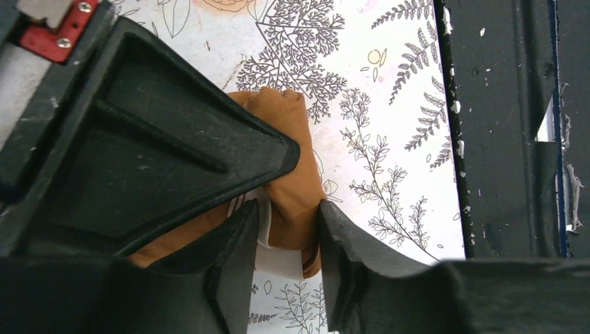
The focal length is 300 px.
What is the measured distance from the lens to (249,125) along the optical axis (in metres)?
0.12

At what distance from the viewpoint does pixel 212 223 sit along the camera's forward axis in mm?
157

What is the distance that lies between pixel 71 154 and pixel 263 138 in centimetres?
6.3

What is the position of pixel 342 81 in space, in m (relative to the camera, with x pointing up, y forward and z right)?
(0.050, 0.169, 0.026)

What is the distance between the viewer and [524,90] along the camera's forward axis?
0.577ft

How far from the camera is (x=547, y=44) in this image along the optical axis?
171 millimetres

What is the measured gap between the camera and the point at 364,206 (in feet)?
0.60

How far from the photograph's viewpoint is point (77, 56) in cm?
7.0

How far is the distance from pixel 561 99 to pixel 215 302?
0.22 metres

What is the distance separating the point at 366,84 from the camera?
0.17m

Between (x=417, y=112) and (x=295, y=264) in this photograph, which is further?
(x=417, y=112)

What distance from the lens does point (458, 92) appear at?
0.571ft

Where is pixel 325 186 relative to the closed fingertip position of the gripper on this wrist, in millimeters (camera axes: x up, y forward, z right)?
(9, 29, 20)

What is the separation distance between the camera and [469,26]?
168 millimetres

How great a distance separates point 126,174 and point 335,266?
0.07 m

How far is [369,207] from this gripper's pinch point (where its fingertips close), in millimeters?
57

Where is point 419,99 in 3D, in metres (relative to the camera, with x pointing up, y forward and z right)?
(0.041, 0.174, 0.071)

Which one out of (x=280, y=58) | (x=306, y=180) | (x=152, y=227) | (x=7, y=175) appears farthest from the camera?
(x=280, y=58)

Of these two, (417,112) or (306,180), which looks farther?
(417,112)

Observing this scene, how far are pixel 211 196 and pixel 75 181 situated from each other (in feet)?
0.13

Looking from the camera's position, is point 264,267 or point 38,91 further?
point 264,267

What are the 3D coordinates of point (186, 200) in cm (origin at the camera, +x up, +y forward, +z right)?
(-1.1, 10.3, -3.8)

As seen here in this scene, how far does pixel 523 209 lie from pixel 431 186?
0.07 meters

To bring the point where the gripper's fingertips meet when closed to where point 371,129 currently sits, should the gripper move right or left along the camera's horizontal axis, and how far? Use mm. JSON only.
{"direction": "right", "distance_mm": 46}

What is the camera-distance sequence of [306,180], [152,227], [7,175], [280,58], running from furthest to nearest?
[280,58] > [306,180] > [152,227] > [7,175]

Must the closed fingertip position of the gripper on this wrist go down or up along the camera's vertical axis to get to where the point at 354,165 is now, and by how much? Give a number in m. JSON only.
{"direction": "up", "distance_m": 0.022}

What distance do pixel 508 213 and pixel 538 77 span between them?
0.08m
